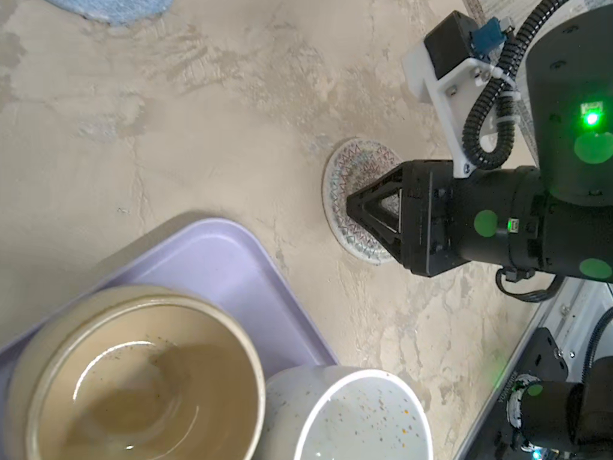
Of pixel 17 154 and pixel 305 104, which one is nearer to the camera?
pixel 17 154

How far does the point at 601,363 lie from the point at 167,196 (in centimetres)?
37.0

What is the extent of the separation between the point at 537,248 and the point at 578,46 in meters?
0.097

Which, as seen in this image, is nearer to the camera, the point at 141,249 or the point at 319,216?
the point at 141,249

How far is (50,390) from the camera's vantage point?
0.483ft

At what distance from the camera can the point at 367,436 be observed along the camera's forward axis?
0.821 ft

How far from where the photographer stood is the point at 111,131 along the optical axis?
0.268 meters

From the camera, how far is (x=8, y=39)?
0.253 meters

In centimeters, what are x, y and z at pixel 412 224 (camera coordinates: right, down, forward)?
(6.6, -0.3, 24.7)

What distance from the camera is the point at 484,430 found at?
363mm

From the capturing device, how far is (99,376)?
22.6cm

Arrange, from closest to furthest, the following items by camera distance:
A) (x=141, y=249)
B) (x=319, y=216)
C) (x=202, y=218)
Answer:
(x=141, y=249)
(x=202, y=218)
(x=319, y=216)

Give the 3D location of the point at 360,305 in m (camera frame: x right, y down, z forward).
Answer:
(0.046, 0.059, 0.329)

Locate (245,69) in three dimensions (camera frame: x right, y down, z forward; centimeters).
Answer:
(-4.4, -11.2, 32.5)

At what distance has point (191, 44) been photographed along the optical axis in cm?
30.7

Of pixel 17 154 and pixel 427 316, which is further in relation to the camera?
pixel 427 316

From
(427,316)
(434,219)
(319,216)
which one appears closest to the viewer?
(434,219)

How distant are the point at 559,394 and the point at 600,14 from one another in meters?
0.308

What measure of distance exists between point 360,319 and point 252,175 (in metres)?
0.136

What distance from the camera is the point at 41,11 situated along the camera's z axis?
265 mm

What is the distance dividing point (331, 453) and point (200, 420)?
0.101 meters

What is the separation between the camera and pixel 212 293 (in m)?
0.271

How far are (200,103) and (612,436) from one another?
0.389m
